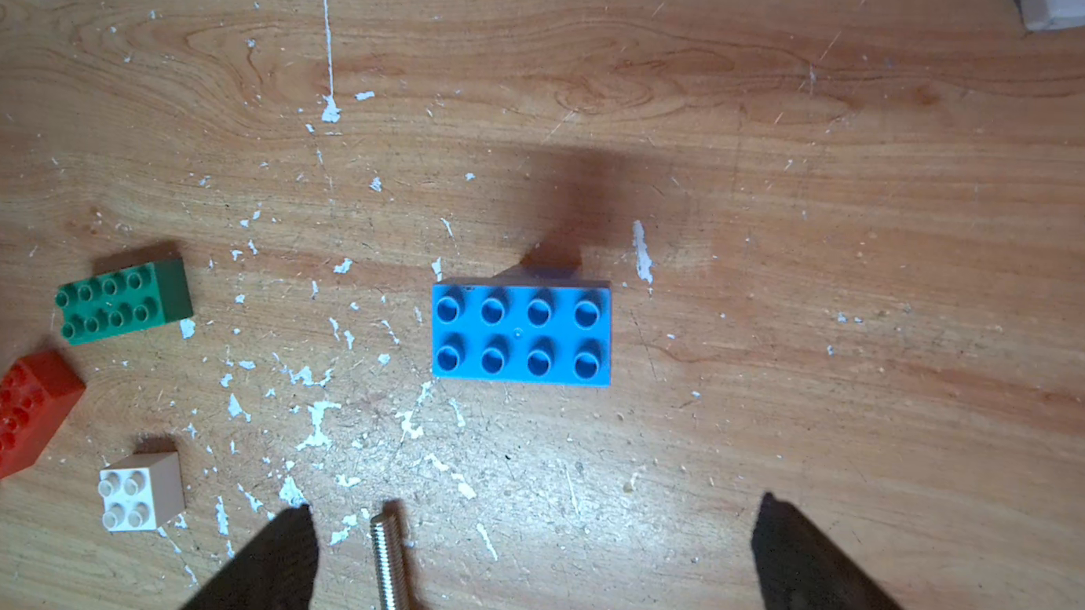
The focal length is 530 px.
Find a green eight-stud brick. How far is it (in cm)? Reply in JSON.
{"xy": [135, 298], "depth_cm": 28.0}
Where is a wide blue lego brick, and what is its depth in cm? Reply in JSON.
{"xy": [532, 331], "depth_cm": 18.3}
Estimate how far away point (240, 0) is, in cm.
28.4
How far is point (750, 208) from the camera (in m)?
0.241
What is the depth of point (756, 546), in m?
0.099
